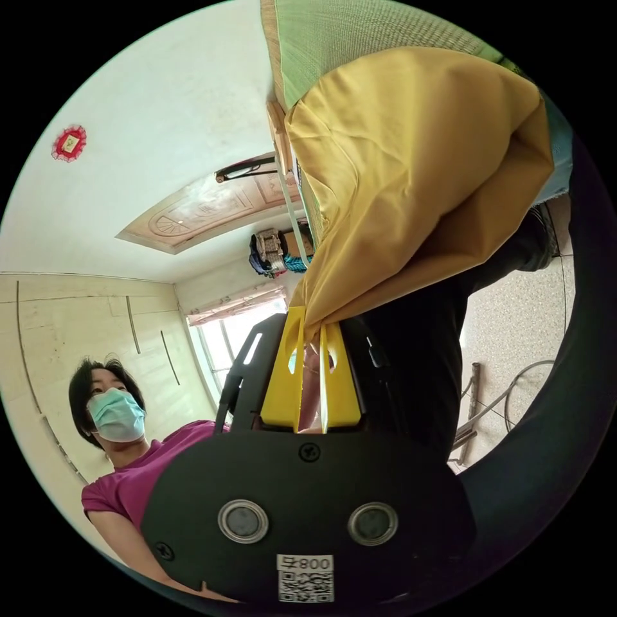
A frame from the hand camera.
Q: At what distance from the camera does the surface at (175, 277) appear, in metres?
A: I'd say 2.709 metres.
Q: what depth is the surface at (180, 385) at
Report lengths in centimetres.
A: Roughly 264.9 centimetres from the viewpoint.
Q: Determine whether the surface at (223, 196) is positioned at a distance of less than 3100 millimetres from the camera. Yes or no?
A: yes
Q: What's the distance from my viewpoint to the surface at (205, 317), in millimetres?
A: About 3114 millimetres.
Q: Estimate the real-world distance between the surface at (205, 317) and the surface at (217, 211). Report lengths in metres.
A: ~2.173 metres
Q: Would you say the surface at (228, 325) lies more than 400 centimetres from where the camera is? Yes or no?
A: no
